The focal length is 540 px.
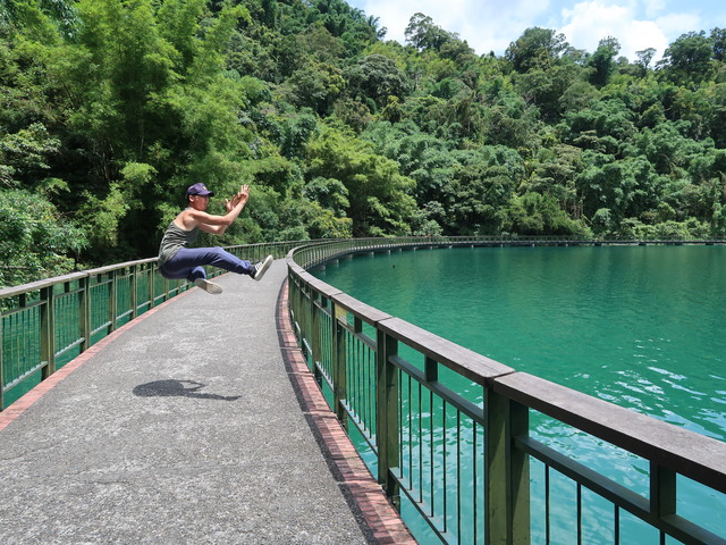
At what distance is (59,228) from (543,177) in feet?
208

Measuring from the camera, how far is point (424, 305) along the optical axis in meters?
19.3

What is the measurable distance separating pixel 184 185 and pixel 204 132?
6.90ft

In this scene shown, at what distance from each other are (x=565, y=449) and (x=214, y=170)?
52.8 feet

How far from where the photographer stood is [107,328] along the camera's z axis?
26.5ft

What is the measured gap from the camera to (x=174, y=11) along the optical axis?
1887cm

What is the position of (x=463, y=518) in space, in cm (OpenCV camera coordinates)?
(114, 278, 606)

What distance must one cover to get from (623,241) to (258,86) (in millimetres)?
52263

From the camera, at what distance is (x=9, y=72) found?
737 inches

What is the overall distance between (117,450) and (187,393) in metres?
1.30

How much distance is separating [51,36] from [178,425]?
64.1ft

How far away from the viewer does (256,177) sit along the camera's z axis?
29.7 metres

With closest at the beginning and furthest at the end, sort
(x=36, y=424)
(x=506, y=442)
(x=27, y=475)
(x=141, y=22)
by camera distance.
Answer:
(x=506, y=442) → (x=27, y=475) → (x=36, y=424) → (x=141, y=22)

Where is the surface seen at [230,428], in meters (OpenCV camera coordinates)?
(-0.98, 1.16, 4.01)

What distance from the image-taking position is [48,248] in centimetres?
1274

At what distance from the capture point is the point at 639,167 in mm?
68871

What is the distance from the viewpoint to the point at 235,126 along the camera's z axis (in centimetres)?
2069

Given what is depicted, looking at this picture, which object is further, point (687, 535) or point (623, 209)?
point (623, 209)

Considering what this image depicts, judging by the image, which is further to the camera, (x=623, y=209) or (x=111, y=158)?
(x=623, y=209)

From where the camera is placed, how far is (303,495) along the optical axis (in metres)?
2.98

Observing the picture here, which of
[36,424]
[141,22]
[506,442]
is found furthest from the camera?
[141,22]

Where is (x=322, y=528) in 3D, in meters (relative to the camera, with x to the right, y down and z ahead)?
(-0.20, 1.26, 2.64)

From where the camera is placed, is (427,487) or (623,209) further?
(623,209)
